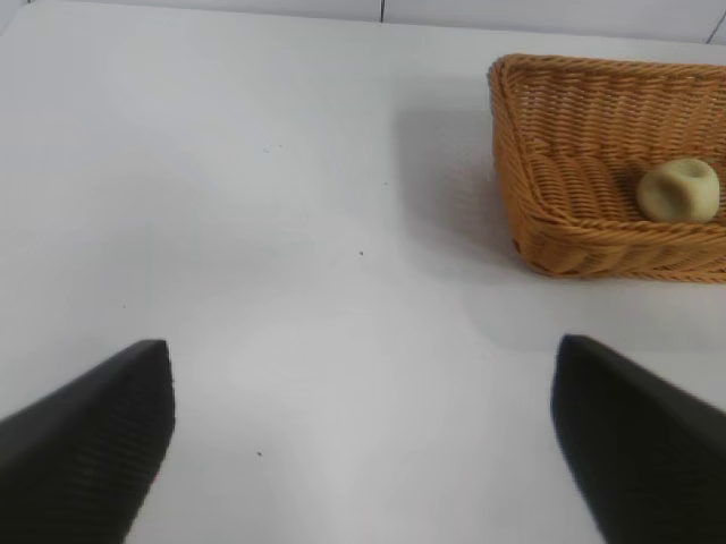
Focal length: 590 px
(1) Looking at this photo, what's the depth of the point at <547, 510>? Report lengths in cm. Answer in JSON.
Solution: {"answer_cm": 35.5}
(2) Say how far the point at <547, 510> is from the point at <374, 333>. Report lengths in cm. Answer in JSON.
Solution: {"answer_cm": 15.4}
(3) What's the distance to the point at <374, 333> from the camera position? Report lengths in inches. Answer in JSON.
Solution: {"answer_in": 16.3}
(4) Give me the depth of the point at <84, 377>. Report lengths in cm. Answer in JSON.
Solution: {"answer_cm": 10.0}
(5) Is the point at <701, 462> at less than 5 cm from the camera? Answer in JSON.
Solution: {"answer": false}
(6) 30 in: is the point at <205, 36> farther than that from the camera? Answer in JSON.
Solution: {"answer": false}
